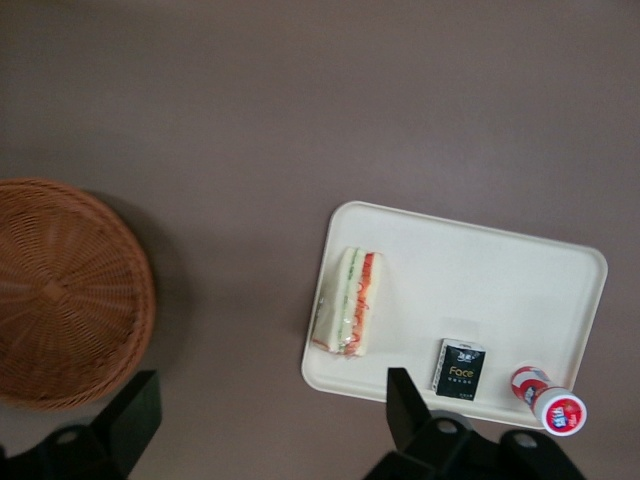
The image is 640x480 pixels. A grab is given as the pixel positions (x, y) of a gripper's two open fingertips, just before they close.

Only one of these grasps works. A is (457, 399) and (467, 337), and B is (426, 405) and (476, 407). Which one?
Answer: A

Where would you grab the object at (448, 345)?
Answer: [[429, 365], [483, 371]]

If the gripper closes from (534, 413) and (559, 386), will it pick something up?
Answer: No

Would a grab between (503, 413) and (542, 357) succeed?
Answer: No

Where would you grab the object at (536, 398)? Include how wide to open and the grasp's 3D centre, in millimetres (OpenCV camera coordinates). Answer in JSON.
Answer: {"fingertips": [[527, 422], [569, 381]], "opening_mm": 73, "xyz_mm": [281, 195, 480]}

